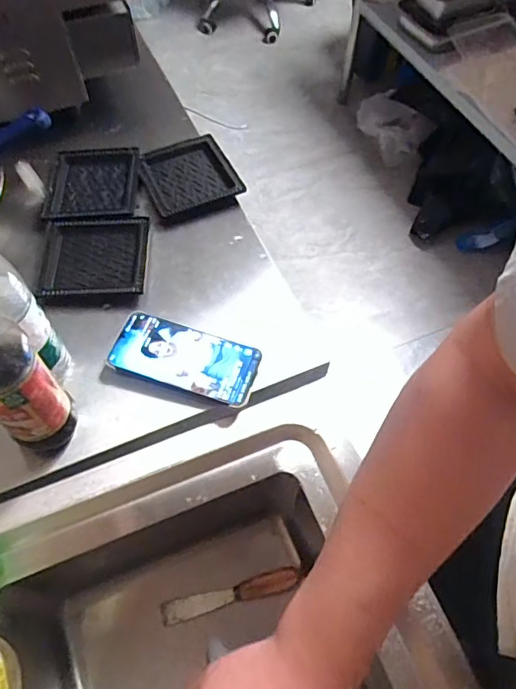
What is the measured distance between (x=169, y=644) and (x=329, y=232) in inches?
65.17

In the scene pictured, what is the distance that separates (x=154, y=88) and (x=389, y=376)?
1264 mm

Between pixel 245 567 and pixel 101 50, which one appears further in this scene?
pixel 101 50

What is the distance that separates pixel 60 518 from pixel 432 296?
5.390 feet

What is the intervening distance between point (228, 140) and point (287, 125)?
329 millimetres

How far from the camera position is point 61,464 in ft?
1.768

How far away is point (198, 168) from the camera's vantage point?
764mm

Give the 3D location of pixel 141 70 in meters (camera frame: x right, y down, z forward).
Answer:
(-0.194, -0.457, 0.849)

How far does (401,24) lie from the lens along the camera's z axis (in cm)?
185.5

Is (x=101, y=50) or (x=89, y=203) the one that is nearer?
(x=89, y=203)

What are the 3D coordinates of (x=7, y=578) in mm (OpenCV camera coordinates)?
(-246, 229, 498)

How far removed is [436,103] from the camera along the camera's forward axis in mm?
2283

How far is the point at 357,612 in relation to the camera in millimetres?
305

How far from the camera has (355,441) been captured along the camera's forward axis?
5.718 feet

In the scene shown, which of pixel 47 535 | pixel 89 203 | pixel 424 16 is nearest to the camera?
pixel 47 535

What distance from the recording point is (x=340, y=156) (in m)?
2.320

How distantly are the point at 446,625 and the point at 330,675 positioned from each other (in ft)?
0.762

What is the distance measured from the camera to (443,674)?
0.458 m

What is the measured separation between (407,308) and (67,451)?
4.863ft

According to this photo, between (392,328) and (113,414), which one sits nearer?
(113,414)

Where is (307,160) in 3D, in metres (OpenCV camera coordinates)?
(0.226, -0.831, 2.303)

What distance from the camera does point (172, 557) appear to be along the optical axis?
70.8 centimetres

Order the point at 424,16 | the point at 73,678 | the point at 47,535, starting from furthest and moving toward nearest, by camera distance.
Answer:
the point at 424,16, the point at 73,678, the point at 47,535
